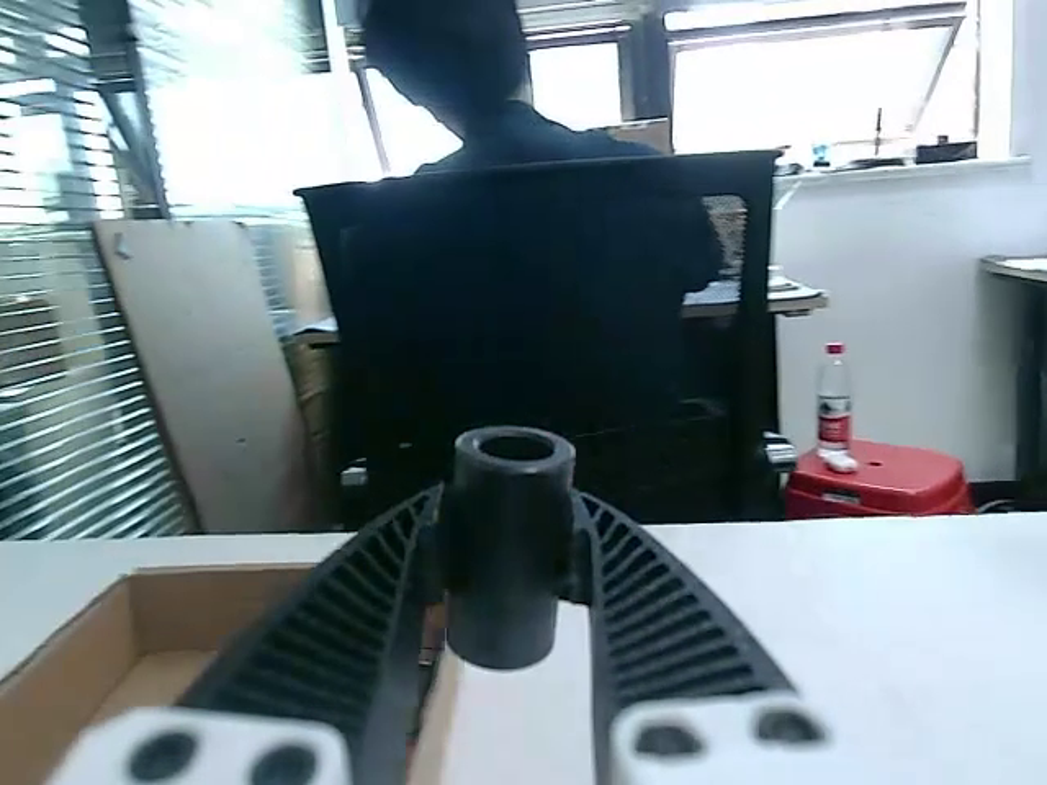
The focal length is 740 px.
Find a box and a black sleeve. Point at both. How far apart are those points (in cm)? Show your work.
Box: pixel (98, 656), depth ≈ 29.3 cm
Black sleeve: pixel (511, 548), depth ≈ 11.7 cm
Difference in the image plane ≈ 18.9 cm
Depth difference = 29.3 - 11.7 = 17.6 cm
Straight-line distance = sqrt(difference in the image plane^2 + depth difference^2) = sqrt(18.9^2 + 17.6^2) = 25.8 cm
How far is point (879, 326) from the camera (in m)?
1.663
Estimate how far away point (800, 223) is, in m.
1.625
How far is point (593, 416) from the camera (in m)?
0.734
